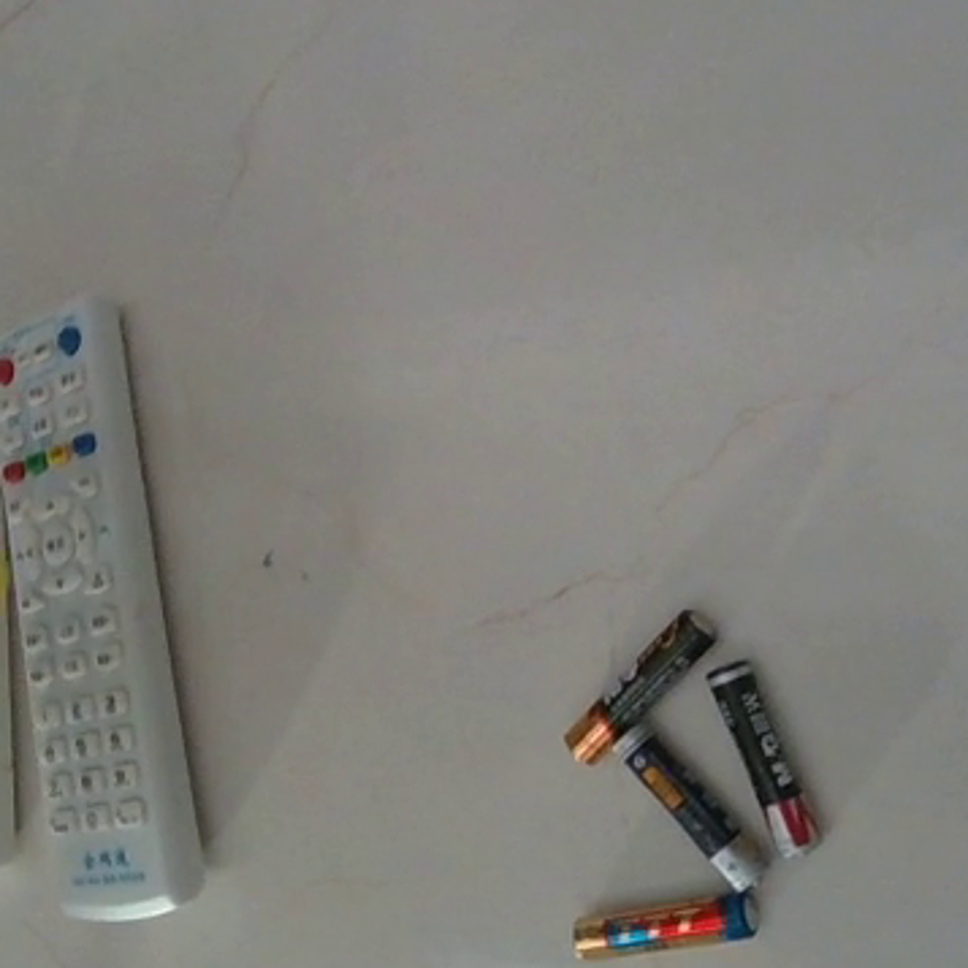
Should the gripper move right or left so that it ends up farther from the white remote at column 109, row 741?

Right

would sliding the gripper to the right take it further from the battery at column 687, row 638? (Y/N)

N

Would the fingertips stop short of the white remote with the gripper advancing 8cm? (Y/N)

Y

